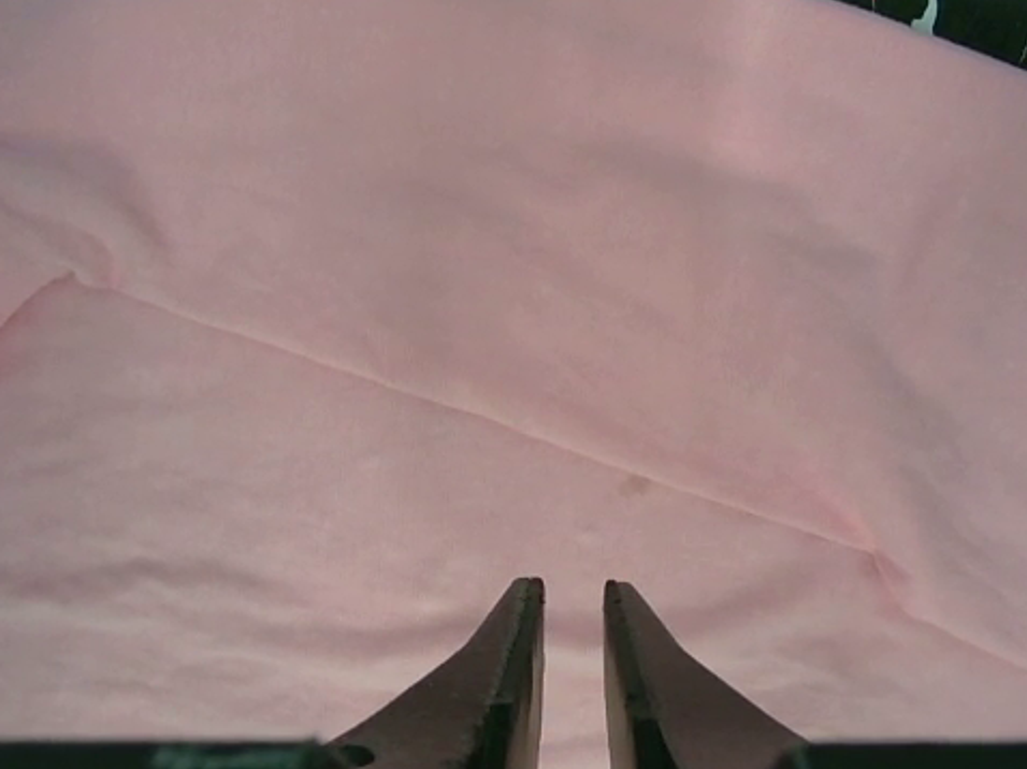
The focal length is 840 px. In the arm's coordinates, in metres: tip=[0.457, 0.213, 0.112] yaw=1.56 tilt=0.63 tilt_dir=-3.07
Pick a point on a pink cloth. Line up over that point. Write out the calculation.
Pink cloth: at (387, 295)
Going straight down, the gripper lands at: (594, 479)
Offset right in the image ≈ -0.057 m
Offset up in the image ≈ 0.052 m
Image right, in the arm's axes = (cos(yaw), sin(yaw)) = (cos(1.56), sin(1.56)) = (0.011, 1.000)
Image up, in the arm's axes = (-sin(yaw), cos(yaw)) = (-1.000, 0.011)
Move = offset right · image right + offset up · image up = -0.057 · (0.011, 1.000) + 0.052 · (-1.000, 0.011) = (-0.053, -0.056) m
New position = tip + move = (0.457, 0.213) + (-0.053, -0.056) = (0.404, 0.157) m
Distance to move = √((-0.053)² + (-0.056)²) = 0.077 m
Lined up to begin with (within 0.02 m)? 0.077 ≥ 0.02, so no
